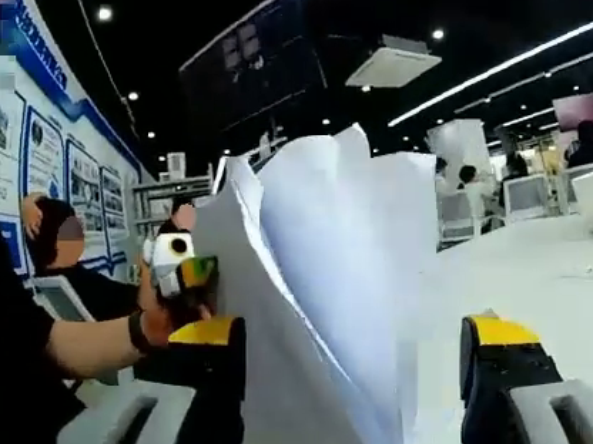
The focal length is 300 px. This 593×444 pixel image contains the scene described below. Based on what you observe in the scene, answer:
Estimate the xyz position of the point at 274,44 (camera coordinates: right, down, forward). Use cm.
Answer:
(-8.3, -50.9, 76.5)

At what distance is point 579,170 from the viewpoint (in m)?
1.458

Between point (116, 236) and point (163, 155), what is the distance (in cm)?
285.1

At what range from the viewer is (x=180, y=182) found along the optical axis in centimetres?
474.4

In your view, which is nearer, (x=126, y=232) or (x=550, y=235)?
(x=550, y=235)

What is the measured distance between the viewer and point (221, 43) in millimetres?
869

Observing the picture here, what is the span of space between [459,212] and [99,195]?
155.76 inches

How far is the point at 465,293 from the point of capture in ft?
1.449

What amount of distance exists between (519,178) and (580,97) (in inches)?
49.49

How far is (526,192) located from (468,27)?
2209 mm

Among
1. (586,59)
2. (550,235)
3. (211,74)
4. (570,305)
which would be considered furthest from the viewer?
(586,59)

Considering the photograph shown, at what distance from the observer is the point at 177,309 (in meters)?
0.334

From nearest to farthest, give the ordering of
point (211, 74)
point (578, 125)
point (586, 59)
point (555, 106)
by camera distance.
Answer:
point (211, 74) < point (578, 125) < point (555, 106) < point (586, 59)

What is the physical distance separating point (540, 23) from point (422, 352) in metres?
4.370

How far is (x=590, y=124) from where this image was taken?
1.526m

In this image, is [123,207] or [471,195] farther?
[123,207]

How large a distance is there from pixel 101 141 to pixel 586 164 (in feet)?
16.229

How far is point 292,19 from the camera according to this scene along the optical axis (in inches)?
27.80

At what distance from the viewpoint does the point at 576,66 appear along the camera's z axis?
3.014 meters

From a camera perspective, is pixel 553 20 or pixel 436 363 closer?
pixel 436 363

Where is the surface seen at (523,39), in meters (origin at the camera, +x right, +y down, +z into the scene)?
(3.015, -2.464, 2.625)

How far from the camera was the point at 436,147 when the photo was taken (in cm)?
569.8

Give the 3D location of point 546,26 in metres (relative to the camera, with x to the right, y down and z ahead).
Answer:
(3.164, -2.513, 2.228)
